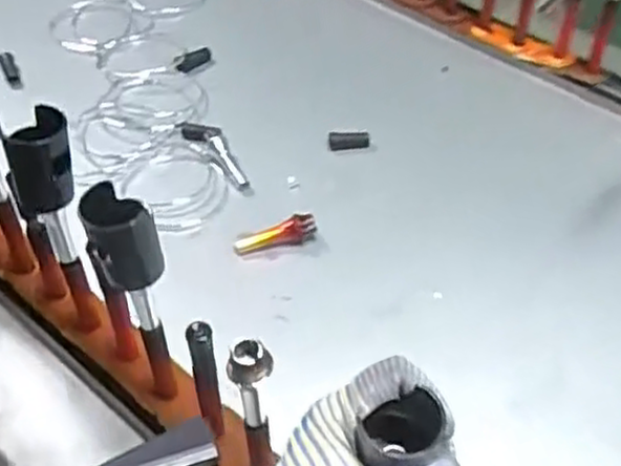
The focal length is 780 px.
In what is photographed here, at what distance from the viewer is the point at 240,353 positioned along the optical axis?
0.48 meters

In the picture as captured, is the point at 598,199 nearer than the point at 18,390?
No

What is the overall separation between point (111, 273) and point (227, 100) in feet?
1.74

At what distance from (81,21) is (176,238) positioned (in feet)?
1.49

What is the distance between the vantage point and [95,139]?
92.3 centimetres

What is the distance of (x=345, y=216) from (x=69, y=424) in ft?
1.13

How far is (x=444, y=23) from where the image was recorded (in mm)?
1064

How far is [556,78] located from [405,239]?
36.0 cm

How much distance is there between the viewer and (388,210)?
829 mm

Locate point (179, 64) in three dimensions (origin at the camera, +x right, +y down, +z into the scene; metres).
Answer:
(-0.170, -0.219, 1.011)

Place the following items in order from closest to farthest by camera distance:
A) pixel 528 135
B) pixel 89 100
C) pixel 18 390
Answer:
pixel 18 390
pixel 528 135
pixel 89 100

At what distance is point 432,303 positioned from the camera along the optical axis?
0.76m

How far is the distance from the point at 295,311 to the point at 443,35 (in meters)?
0.49

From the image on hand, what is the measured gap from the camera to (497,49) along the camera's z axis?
102.5cm

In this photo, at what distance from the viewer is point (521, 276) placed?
0.79 m

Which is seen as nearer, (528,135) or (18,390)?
(18,390)

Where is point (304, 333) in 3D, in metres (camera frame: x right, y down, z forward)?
(-0.006, 0.097, 0.751)

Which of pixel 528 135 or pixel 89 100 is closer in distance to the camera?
pixel 528 135

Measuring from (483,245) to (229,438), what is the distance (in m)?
0.33

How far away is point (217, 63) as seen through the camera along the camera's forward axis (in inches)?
40.59

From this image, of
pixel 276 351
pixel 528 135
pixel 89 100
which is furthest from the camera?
pixel 89 100

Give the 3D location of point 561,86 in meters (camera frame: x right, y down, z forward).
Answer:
(0.319, -0.186, 0.979)

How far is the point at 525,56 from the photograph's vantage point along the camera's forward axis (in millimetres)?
1025
